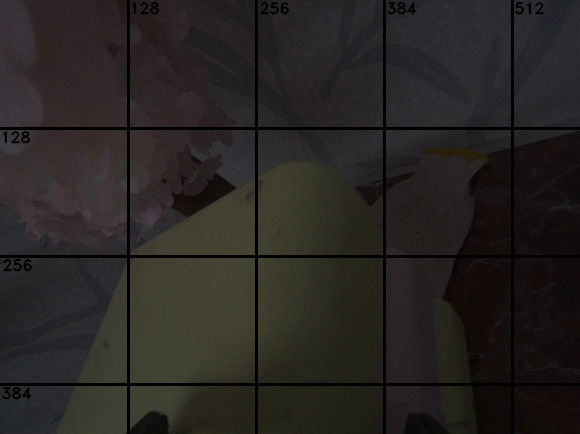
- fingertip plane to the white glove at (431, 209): 26 cm
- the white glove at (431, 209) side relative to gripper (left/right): right
